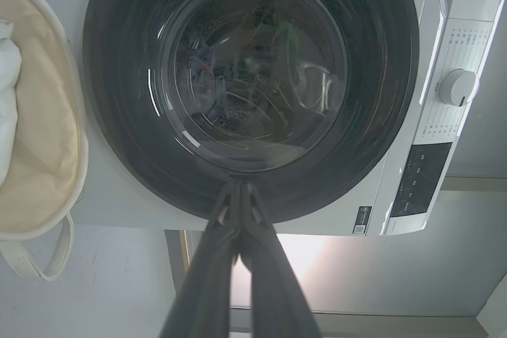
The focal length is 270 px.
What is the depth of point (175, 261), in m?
1.592
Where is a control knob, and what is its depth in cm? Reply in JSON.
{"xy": [459, 86], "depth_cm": 43.1}
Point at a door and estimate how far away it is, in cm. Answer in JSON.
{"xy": [117, 107], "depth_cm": 42.6}
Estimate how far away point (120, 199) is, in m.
0.567
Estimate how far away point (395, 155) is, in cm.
47.7
